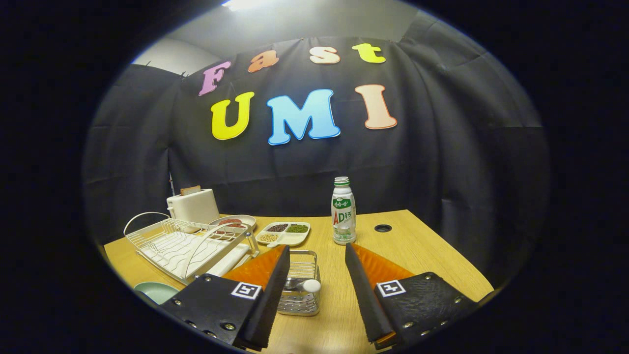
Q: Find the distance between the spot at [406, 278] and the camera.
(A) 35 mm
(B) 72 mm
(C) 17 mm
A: (B) 72 mm
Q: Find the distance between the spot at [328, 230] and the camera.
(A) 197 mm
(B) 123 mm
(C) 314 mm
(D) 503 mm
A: (D) 503 mm
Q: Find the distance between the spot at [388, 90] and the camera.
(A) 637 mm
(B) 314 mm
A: (A) 637 mm
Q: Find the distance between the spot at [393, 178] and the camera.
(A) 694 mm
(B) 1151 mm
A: (A) 694 mm
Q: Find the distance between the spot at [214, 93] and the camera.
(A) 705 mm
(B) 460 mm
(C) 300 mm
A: (A) 705 mm
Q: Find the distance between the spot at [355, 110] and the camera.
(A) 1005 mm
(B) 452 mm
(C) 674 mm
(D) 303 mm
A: (C) 674 mm
